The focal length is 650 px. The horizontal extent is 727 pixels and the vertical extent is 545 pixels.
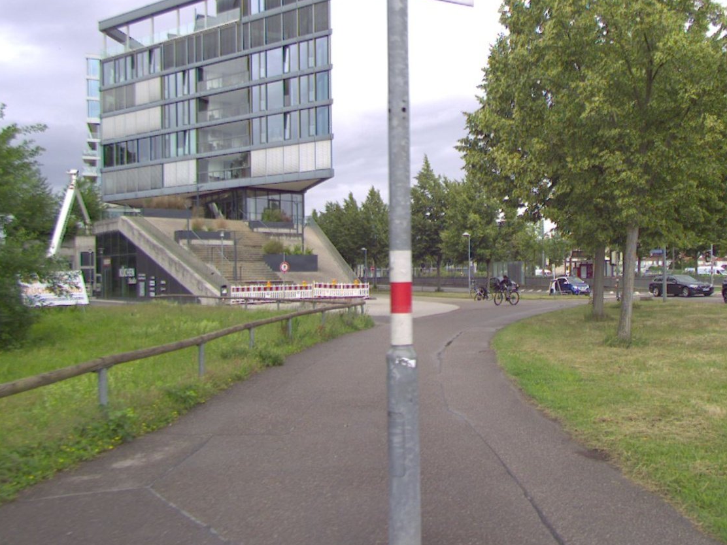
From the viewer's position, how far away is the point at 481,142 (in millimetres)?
22335

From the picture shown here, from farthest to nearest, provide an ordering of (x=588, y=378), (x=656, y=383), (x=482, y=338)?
1. (x=482, y=338)
2. (x=588, y=378)
3. (x=656, y=383)

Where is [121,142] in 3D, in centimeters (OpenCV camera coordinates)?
(-2575, -1344, 7149)

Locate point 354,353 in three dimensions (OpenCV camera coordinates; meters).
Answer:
(-0.17, 1.53, 12.63)

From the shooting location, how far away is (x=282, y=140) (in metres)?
58.9

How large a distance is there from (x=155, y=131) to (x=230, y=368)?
209 ft

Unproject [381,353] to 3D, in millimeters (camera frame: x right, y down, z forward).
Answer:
(358, 1511, 12515)

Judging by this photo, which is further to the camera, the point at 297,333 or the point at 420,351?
the point at 297,333

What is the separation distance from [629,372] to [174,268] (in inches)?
1487

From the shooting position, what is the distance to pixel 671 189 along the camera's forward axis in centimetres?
1249

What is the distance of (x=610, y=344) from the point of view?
12.9 meters

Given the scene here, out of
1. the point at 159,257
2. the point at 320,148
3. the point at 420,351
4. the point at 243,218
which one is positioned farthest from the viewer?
the point at 243,218

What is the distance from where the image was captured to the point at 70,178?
73.6 meters

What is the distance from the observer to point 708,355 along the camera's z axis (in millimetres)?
11098

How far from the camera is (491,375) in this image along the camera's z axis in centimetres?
980

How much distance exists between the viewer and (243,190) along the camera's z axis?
62562 millimetres

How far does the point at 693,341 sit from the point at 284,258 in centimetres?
3566

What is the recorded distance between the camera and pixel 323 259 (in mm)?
52040

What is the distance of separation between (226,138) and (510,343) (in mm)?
57953

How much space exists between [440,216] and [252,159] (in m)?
18.8

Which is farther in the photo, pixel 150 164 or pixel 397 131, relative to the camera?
pixel 150 164

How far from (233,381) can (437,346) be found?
18.5 feet

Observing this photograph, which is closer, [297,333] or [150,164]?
[297,333]
